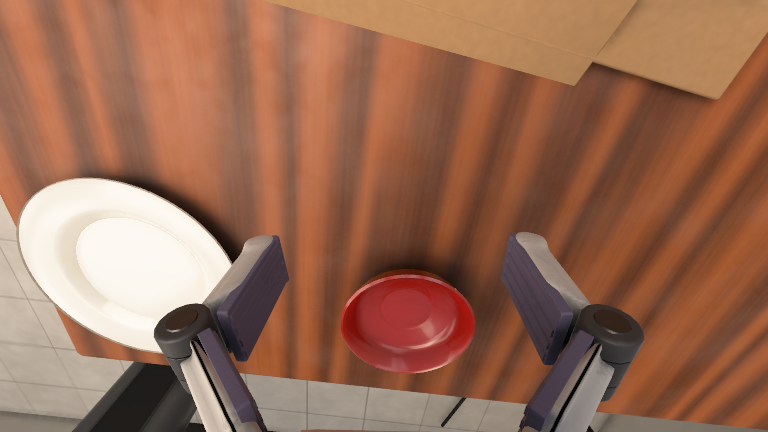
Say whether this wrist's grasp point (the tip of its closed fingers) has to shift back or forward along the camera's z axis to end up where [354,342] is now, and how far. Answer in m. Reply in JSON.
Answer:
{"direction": "forward", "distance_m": 0.130}

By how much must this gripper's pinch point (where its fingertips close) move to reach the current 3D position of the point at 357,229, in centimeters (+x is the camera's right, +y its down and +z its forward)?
(-2.5, -0.7, 11.0)

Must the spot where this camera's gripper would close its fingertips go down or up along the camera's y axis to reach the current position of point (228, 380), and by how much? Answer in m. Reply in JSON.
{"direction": "down", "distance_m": 0.022}

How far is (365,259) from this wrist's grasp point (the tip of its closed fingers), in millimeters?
126

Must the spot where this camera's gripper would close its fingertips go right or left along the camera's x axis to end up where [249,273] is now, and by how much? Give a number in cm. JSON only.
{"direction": "left", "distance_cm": 5.2}

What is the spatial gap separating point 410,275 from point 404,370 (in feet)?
0.347

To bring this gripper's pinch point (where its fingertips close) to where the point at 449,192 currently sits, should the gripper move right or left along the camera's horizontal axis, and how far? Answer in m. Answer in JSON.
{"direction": "right", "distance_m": 0.045}

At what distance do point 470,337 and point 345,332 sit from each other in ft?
0.339

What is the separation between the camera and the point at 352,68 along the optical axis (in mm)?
193

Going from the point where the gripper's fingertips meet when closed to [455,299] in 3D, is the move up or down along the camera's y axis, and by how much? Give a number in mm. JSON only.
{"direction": "down", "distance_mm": 52}

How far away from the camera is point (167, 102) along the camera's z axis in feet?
0.679

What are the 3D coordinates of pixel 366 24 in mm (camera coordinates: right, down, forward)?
(-10, -114, 182)

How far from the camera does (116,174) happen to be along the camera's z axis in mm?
232

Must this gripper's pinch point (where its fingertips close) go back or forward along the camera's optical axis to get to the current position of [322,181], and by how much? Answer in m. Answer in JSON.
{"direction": "forward", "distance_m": 0.093}

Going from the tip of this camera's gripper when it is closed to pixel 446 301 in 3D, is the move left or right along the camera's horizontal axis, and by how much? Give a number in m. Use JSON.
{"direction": "right", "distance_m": 0.050}

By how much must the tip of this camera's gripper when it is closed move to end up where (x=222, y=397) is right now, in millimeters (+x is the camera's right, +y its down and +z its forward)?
(-41, 24, -65)

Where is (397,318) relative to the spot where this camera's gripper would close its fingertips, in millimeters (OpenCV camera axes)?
(8, 75, 142)

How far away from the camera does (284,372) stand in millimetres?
327

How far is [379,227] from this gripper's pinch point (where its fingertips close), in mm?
109

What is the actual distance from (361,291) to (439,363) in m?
0.104
